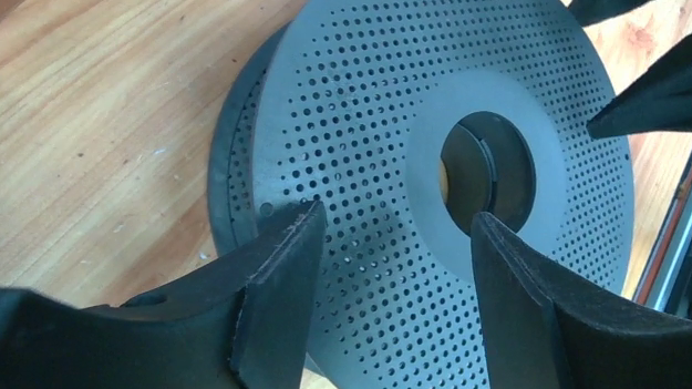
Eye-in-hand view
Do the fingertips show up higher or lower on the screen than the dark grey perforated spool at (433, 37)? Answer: In the image, the fingertips appear lower than the dark grey perforated spool at (433, 37).
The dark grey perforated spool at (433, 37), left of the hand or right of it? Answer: Right for the dark grey perforated spool at (433, 37).
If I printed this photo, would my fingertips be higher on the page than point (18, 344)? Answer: Yes.
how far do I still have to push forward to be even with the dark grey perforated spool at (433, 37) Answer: Roughly 7.7 centimetres.
